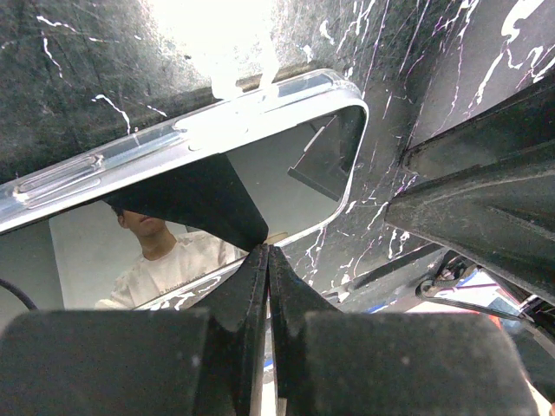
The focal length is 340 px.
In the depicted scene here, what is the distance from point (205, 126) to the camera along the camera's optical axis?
0.313 ft

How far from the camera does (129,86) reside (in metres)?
0.09

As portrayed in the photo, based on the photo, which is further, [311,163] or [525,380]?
[311,163]

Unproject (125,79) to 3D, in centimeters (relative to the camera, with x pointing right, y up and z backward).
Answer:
(-3.7, 3.3, -8.5)

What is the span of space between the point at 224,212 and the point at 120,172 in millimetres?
45

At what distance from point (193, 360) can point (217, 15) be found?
0.274ft

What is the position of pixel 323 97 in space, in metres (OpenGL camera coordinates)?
(0.016, 0.034, -0.103)

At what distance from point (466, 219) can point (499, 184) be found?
0.02m

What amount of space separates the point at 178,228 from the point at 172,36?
2.46 inches

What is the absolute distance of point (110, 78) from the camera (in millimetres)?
84

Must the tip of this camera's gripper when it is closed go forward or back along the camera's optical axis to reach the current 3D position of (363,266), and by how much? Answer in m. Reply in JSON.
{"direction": "forward", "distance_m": 0.101}

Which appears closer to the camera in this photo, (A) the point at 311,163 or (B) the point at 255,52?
(B) the point at 255,52

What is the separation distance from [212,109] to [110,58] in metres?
0.03

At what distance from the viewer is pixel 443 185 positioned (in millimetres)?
125

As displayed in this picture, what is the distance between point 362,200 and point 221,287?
111 millimetres

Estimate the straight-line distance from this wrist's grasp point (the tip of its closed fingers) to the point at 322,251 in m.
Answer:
0.06

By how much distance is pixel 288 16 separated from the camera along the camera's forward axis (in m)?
0.09

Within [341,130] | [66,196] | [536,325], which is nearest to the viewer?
[66,196]

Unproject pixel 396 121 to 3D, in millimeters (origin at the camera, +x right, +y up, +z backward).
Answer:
(56, 39, -150)

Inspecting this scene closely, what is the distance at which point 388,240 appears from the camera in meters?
0.24

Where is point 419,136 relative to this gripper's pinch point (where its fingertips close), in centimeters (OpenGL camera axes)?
(7.5, 5.5, -1.7)

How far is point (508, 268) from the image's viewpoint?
12.4cm

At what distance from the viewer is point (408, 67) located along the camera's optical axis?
13.0 cm

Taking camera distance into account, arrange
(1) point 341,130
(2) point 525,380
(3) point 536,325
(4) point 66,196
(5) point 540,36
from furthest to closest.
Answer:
(3) point 536,325 > (5) point 540,36 > (1) point 341,130 > (4) point 66,196 > (2) point 525,380

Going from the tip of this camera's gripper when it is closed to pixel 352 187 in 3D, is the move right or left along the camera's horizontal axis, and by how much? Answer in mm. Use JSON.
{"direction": "right", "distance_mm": 42}

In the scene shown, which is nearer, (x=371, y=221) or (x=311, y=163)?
(x=311, y=163)

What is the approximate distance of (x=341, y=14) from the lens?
10.1 centimetres
